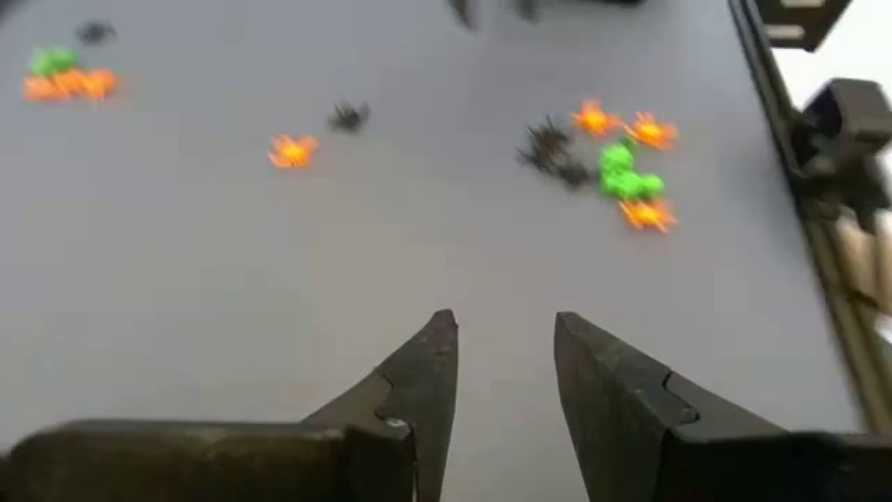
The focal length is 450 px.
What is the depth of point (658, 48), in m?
0.369
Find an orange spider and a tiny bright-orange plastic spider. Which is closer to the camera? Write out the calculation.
Orange spider: at (293, 152), depth ≈ 32.5 cm
Tiny bright-orange plastic spider: at (646, 215), depth ≈ 27.3 cm
Depths: 27.3 < 32.5
Closer to the camera: tiny bright-orange plastic spider
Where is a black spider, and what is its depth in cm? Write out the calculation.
Position in the image: (349, 119)
Edges: (331, 117), (367, 117)
Apparent size = 367 - 331 = 36 px
True size ≈ 2.8 cm
Depth = focal length × true size / apparent size = 450 × 2.8 / 36 = 35.0 cm
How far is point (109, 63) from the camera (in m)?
0.403
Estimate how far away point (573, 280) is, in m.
0.259
